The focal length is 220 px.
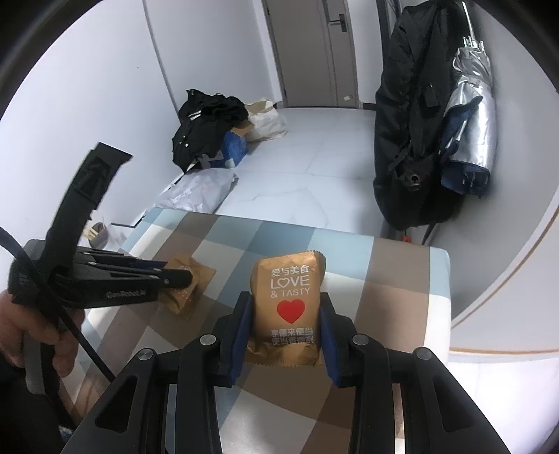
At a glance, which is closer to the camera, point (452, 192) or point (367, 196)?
point (452, 192)

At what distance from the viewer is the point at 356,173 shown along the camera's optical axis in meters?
1.02

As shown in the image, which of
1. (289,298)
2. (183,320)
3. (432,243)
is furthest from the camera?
(432,243)

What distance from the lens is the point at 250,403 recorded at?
129mm

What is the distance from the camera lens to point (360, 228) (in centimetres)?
77.8

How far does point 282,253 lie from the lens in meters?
0.22

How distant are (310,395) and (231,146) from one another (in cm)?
129.1

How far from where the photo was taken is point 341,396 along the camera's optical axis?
0.401 feet

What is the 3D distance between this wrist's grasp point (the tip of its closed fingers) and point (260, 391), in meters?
0.08

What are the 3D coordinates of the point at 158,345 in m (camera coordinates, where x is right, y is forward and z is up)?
(-0.125, 0.169, -0.103)

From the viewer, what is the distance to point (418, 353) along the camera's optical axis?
0.07 meters

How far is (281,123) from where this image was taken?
1430 millimetres

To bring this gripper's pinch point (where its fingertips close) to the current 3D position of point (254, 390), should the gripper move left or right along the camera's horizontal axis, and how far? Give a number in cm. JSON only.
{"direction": "left", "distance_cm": 2.5}

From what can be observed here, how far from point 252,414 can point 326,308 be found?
0.351ft

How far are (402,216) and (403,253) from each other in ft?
0.65

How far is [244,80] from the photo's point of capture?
148.2cm

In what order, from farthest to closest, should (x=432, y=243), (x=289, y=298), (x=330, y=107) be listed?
(x=330, y=107) > (x=432, y=243) > (x=289, y=298)

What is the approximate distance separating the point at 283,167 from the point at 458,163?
3.450 ft

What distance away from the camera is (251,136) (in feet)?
4.50

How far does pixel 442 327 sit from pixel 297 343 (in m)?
0.13

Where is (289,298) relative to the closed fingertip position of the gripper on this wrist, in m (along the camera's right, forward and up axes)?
(0.001, -0.014, 0.006)

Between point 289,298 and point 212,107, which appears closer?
point 289,298

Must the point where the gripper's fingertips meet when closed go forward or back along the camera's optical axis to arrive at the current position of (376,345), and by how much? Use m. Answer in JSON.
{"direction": "back", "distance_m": 0.056}

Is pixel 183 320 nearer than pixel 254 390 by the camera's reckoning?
No

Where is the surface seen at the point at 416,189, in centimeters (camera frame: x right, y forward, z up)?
(19.1, 26.5, 7.7)

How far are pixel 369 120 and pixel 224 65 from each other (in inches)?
50.84

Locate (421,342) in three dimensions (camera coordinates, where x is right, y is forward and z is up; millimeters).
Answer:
(107, 132, -79)
